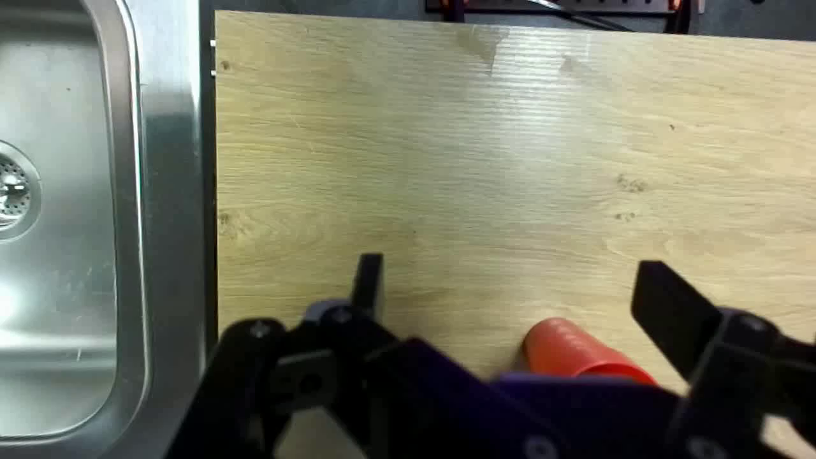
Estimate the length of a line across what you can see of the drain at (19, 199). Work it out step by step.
Real size ≈ 9.3 cm
Opposite edges: (19, 151), (19, 233)
Size in pixels = 233 - 151 = 82 px
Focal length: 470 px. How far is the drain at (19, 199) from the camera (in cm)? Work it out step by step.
Distance = focal length · real size / size in pixels = 470 · 9.3 / 82 = 53.3 cm
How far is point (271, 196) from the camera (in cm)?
38.1
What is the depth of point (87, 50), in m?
0.502
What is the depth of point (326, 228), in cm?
38.5
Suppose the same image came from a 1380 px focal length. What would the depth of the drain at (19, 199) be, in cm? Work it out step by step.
Distance = focal length · real size / size in pixels = 1380 · 9.3 / 82 = 156.5 cm
